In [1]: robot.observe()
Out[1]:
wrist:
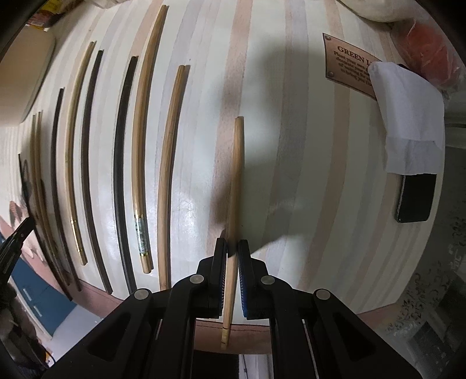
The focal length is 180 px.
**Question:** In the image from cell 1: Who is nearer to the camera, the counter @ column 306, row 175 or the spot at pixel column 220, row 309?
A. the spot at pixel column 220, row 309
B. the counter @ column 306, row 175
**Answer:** A

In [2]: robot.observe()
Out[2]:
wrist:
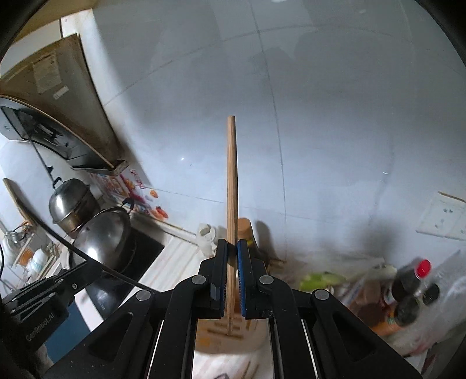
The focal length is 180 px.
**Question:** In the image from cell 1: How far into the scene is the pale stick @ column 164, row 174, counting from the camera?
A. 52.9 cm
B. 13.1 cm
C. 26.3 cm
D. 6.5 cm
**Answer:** B

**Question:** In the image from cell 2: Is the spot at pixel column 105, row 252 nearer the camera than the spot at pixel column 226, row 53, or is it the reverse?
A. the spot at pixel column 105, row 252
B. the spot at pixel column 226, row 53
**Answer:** B

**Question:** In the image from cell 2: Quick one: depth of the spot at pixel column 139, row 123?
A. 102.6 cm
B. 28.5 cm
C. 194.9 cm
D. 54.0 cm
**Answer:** B

